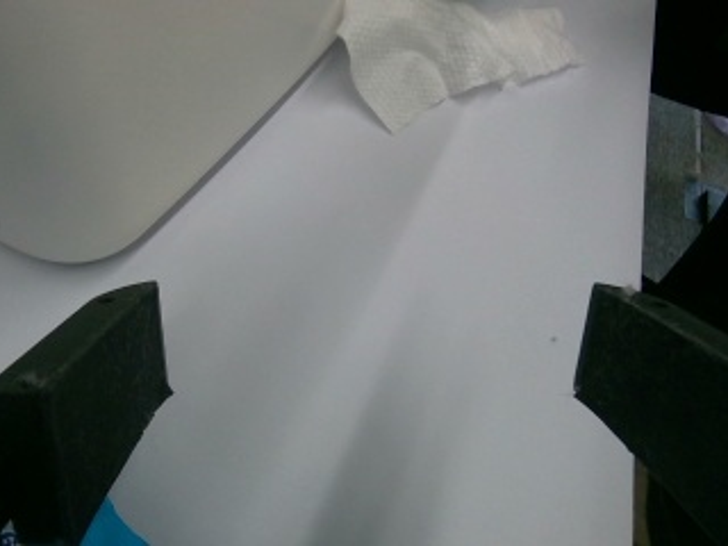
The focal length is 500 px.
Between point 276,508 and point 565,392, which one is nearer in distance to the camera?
point 276,508

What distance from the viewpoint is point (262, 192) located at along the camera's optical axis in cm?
23.6

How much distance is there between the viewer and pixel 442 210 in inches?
9.90

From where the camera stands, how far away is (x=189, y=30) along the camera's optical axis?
0.157m

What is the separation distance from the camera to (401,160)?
0.267 meters

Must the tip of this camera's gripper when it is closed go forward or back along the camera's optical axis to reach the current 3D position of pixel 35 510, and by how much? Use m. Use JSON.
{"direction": "back", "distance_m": 0.053}

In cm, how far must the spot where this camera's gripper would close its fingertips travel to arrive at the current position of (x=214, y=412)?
9.2

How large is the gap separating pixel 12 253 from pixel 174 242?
0.064 metres

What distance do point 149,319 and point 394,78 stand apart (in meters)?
0.234

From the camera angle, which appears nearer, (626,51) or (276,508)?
(276,508)

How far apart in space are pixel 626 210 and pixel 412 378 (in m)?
0.165

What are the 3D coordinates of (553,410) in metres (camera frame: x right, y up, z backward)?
(0.075, -0.055, -0.201)

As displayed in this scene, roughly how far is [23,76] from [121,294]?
7.1 cm

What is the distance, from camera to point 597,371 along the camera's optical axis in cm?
9.7

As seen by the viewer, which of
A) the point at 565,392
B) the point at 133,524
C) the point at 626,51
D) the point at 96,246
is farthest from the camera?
the point at 626,51

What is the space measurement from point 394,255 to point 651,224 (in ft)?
4.286

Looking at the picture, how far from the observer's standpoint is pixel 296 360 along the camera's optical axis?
0.191 metres

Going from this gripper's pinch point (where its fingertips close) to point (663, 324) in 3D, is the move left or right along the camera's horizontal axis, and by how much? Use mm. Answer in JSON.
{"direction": "right", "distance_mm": 46}

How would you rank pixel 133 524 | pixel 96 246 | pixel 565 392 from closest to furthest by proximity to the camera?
pixel 133 524 → pixel 96 246 → pixel 565 392

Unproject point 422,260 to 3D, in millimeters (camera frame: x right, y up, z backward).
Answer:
(26, 6, -231)

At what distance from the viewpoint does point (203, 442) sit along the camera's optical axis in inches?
6.58

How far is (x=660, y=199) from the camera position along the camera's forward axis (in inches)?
54.22

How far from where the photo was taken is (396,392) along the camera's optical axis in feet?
0.630

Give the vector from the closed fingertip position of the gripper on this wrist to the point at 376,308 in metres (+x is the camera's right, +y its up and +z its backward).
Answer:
(0.004, -0.007, -0.097)

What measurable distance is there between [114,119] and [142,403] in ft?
0.324

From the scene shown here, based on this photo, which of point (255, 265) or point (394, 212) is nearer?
point (255, 265)

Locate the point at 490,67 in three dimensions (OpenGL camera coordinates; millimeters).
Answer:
(77, 127, -309)
